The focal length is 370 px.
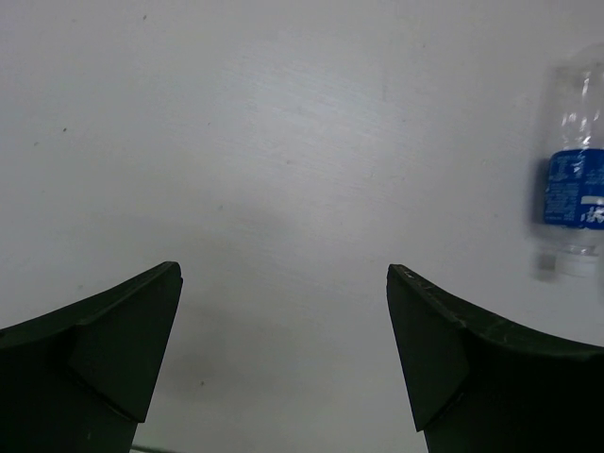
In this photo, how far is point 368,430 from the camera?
0.368 metres

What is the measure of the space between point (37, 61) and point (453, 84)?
37.4cm

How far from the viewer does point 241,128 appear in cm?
33.4

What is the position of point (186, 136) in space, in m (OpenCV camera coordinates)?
(-0.097, -0.084, 0.330)

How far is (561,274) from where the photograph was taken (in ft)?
1.246

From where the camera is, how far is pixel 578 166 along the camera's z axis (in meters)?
0.326

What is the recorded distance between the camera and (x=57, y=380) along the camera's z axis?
75mm

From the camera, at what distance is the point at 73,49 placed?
1.032 ft

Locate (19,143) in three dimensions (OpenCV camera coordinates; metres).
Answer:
(-0.237, -0.074, 0.315)

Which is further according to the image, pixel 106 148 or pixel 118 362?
pixel 106 148

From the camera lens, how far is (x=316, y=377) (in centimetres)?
35.8

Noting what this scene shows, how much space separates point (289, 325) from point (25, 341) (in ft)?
0.960

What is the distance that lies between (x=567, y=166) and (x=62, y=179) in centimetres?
45.1

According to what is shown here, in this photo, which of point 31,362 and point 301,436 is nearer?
point 31,362

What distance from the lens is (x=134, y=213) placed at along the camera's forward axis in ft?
1.081

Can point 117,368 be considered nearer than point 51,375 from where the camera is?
No

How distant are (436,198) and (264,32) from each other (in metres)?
0.222

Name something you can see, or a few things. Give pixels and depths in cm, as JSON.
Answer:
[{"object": "blue-label bottle", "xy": [573, 203], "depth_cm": 32.6}]
